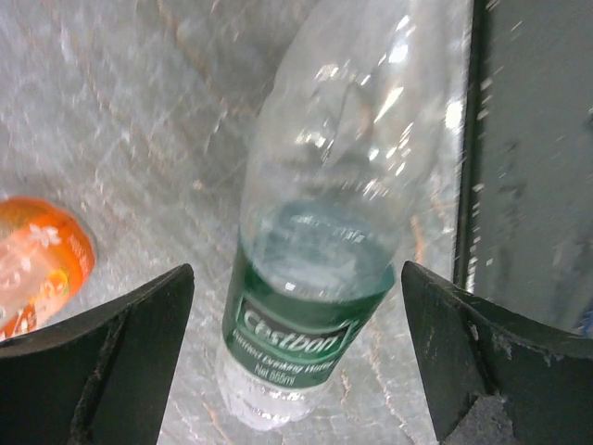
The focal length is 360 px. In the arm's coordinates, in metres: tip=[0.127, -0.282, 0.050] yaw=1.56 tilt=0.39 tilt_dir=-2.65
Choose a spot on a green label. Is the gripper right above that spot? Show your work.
Green label: at (289, 340)
Where the gripper would land: (298, 269)
Error right in the picture ≈ 0.003 m
Error up in the picture ≈ -0.009 m
Picture right, in the arm's axes = (cos(yaw), sin(yaw)) = (cos(1.56), sin(1.56)) = (0.011, 1.000)
Picture up, in the arm's axes = (-sin(yaw), cos(yaw)) = (-1.000, 0.011)
Move = error right × picture right + error up × picture up = 0.003 × (0.011, 1.000) + (-0.009) × (-1.000, 0.011) = (0.009, 0.003) m
Goal = tip + move = (0.127, -0.282) + (0.009, 0.003) = (0.136, -0.279) m
Distance to move = √(0.009² + 0.003²) = 0.009 m
Lined up (within 0.02 m)? 0.009 < 0.02, so yes
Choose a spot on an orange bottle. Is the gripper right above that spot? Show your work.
Orange bottle: at (46, 249)
Where the gripper would land: (298, 269)
Error right in the picture ≈ -0.132 m
Error up in the picture ≈ -0.012 m, ignoring height (the point only appears above the landing spot because of the viewpoint)
Picture right, in the arm's axes = (cos(yaw), sin(yaw)) = (cos(1.56), sin(1.56)) = (0.011, 1.000)
Picture up, in the arm's axes = (-sin(yaw), cos(yaw)) = (-1.000, 0.011)
Move = error right × picture right + error up × picture up = -0.132 × (0.011, 1.000) + (-0.012) × (-1.000, 0.011) = (0.011, -0.132) m
Goal = tip + move = (0.127, -0.282) + (0.011, -0.132) = (0.138, -0.414) m
Distance to move = √(0.011² + (-0.132)²) = 0.132 m
Lined up (within 0.02 m)? 0.132 ≥ 0.02, so no
